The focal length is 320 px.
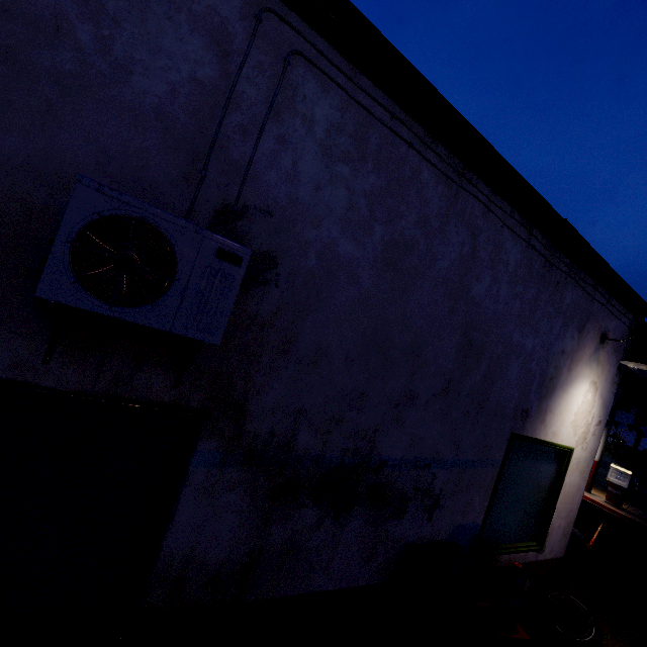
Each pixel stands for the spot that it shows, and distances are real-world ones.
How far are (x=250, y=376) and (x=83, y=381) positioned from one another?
941mm

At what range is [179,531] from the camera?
2.17 m

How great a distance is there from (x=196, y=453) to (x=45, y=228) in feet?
5.05

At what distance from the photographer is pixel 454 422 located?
11.1ft

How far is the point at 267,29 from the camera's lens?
1.99 meters

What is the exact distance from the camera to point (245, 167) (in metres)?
2.04

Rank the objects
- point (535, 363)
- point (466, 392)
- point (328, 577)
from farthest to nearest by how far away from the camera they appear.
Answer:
1. point (535, 363)
2. point (466, 392)
3. point (328, 577)

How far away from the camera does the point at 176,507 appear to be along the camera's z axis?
2.14 meters

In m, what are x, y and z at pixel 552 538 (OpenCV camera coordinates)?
(3.48, 3.26, 4.91)

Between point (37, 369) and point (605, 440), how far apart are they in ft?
60.4

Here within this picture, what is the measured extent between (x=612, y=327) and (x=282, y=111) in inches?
219

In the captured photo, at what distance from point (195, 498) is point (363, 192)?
2499 millimetres

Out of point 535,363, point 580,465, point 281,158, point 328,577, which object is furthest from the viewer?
point 580,465

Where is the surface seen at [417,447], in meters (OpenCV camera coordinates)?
(0.92, 1.21, 3.17)

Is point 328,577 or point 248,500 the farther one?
point 328,577

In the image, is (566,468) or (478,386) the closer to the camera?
(478,386)

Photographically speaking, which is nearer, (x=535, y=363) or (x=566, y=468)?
(x=535, y=363)

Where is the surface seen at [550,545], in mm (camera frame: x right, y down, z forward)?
(3448, 3371, 4914)

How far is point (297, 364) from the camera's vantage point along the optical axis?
2416mm

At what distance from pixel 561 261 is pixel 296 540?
4192 millimetres

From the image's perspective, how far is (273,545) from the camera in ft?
8.34

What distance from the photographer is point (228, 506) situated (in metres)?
2.31

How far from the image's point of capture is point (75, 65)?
159cm
